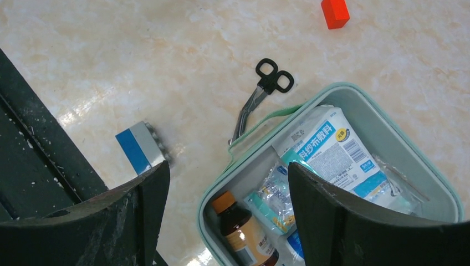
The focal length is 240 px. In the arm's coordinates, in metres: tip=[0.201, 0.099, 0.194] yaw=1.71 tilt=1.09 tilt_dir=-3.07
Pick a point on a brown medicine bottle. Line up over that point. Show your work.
Brown medicine bottle: at (256, 253)
Where the gripper would land: (213, 178)
Offset right in the image ~ 0.050 m
Offset up in the image ~ -0.086 m
Image right, in the arm's axes = (cos(yaw), sin(yaw)) = (cos(1.71), sin(1.71)) = (-0.139, 0.990)
Image up, in the arm's axes = (-sin(yaw), cos(yaw)) = (-0.990, -0.139)
Move = offset right * image right + offset up * image up = 0.050 * (-0.139, 0.990) + (-0.086) * (-0.990, -0.139) = (0.078, 0.061) m
Target = tip + move = (0.201, 0.099) + (0.078, 0.061) = (0.279, 0.160) m
Length of the move = sqrt(0.078**2 + 0.061**2) = 0.099 m
Already lined up (within 0.02 m)? 0.099 >= 0.02, so no
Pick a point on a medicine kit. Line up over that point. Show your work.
Medicine kit: at (338, 129)
Where the gripper would land: (213, 178)
Offset right in the image ~ 0.156 m
Offset up in the image ~ 0.060 m
Image right, in the arm's axes = (cos(yaw), sin(yaw)) = (cos(1.71), sin(1.71)) = (-0.139, 0.990)
Image up, in the arm's axes = (-sin(yaw), cos(yaw)) = (-0.990, -0.139)
Move = offset right * image right + offset up * image up = 0.156 * (-0.139, 0.990) + 0.060 * (-0.990, -0.139) = (-0.081, 0.146) m
Target = tip + move = (0.201, 0.099) + (-0.081, 0.146) = (0.120, 0.245) m
Length of the move = sqrt((-0.081)**2 + 0.146**2) = 0.167 m
Already lined up (within 0.02 m)? 0.167 >= 0.02, so no
